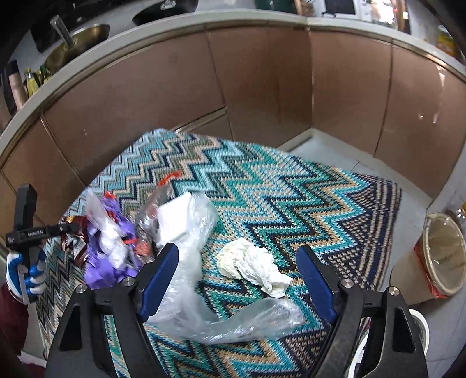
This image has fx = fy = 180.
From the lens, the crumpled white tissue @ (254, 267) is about 15.2 centimeters away.
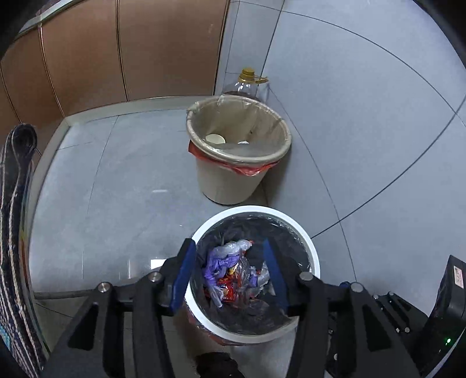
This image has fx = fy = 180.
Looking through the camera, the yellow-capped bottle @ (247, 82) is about 50.3 centimeters away.
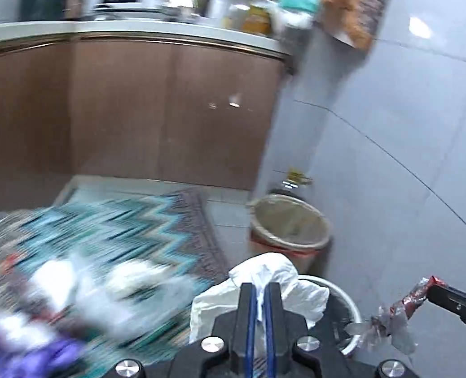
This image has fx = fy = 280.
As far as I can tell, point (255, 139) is 121.7 centimeters from the camera.
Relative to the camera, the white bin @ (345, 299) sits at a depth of 61.1 centimeters.
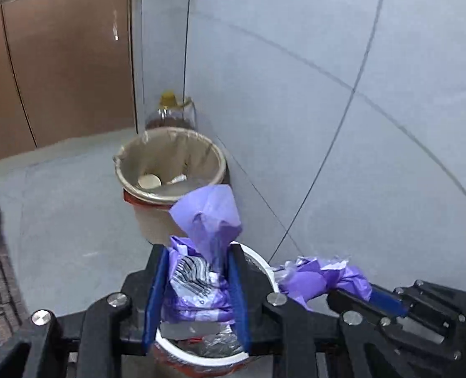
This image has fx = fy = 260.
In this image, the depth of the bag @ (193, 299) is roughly 10.6 centimeters.
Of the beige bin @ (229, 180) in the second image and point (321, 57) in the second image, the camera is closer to point (321, 57) in the second image.
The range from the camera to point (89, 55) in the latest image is 70.1 centimeters.
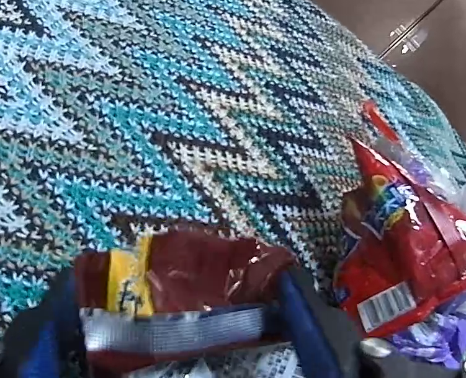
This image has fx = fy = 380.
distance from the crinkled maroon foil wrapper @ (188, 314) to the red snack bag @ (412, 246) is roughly 10.4 centimeters
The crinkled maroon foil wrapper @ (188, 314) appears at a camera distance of 9.3 centimeters.
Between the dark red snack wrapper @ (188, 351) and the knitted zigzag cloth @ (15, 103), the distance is 11.1 centimeters.
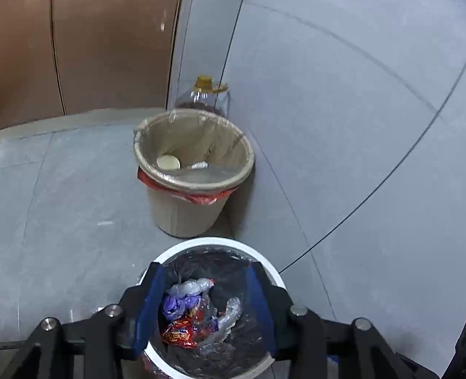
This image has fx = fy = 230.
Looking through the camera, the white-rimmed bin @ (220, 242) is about 37.0 centimeters away.
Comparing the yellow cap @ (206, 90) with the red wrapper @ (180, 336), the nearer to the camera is the red wrapper.
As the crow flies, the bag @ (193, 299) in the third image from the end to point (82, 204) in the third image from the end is 84.9 centimeters.
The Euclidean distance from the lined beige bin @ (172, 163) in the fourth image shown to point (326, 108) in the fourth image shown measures 52.7 centimeters.
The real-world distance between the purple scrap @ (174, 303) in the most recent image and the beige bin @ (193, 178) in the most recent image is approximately 24.5 centimeters.
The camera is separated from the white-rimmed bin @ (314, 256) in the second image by 29.5 centimeters.
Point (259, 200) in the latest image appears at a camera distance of 53.3 centimeters.
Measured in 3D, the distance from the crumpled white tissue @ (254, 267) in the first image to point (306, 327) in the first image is 7.7 centimeters.
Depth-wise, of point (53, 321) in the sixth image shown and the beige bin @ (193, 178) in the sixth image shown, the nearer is point (53, 321) in the sixth image shown.
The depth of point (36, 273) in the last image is 41.3 centimeters.
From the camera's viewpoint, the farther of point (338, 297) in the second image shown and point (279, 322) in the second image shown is point (279, 322) in the second image shown.
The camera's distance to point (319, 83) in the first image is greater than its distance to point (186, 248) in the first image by 60.1 centimeters.
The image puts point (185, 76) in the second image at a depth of 68.4 centimeters.
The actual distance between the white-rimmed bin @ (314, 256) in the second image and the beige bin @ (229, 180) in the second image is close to 28.3 centimeters.
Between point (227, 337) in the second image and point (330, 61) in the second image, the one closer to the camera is point (227, 337) in the second image.
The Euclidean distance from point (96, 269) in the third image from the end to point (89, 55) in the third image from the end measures 72.3 centimeters.
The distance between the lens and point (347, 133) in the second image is 26.2 centimeters.
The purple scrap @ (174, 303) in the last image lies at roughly 38.2 centimeters from the camera.
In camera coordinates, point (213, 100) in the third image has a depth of 110.3 centimeters.
